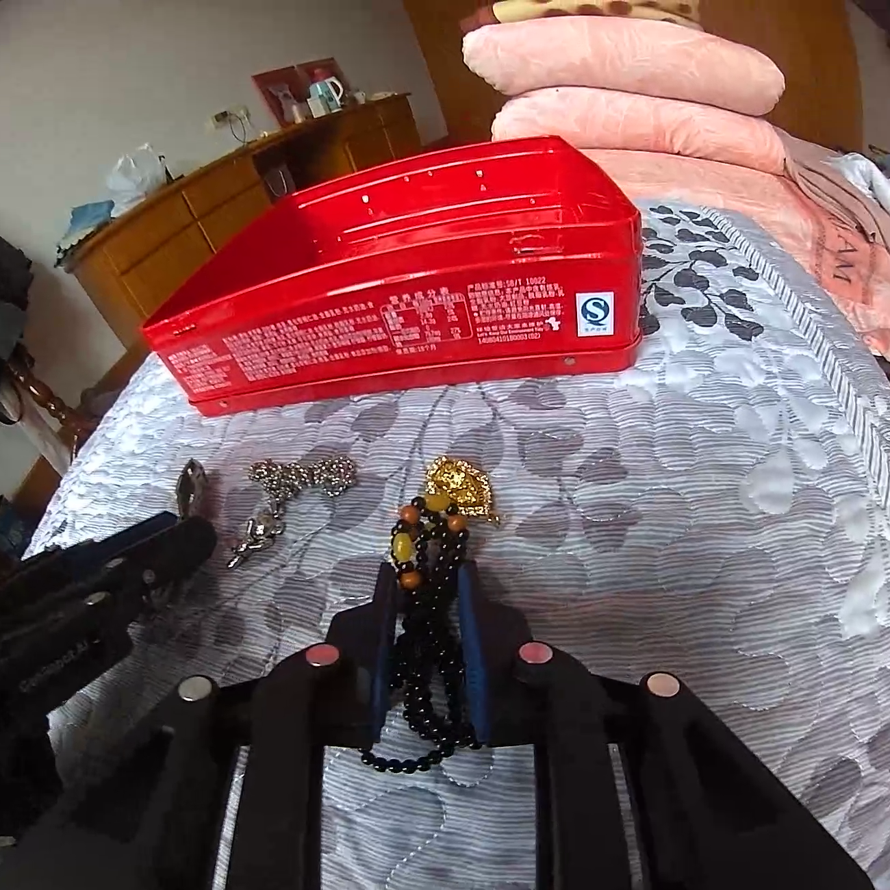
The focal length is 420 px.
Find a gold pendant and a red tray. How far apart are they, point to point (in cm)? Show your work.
Gold pendant: at (451, 477), depth ≈ 14.6 cm
Red tray: at (489, 261), depth ≈ 13.4 cm
Difference in the image plane ≈ 7.7 cm
Depth difference = 14.6 - 13.4 = 1.2 cm
Distance = √(difference in the image plane² + depth difference²) = √(7.7² + 1.2²) = 7.8 cm
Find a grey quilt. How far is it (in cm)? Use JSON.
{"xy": [736, 514], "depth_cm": 11.0}
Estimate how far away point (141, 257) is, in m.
1.092
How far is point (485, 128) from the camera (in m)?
2.851
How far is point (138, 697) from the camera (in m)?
0.122
